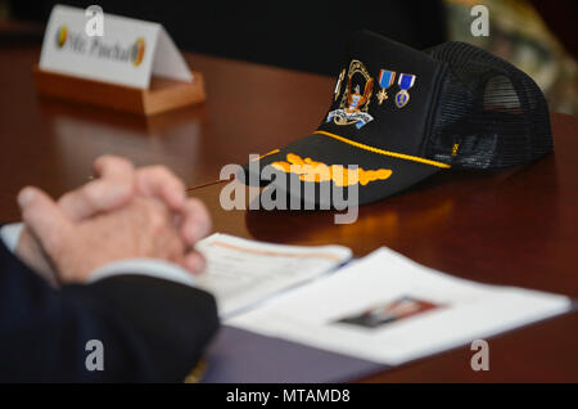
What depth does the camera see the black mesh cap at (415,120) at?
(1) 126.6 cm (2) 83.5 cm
(1)
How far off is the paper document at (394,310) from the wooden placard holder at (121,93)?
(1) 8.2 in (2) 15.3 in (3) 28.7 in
(3)
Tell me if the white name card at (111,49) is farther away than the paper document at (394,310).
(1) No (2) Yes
(2)
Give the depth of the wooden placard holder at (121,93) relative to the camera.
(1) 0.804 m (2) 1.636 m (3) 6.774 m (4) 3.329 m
(2)
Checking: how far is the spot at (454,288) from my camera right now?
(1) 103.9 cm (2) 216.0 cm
(1)
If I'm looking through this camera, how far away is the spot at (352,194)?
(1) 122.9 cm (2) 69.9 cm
(1)
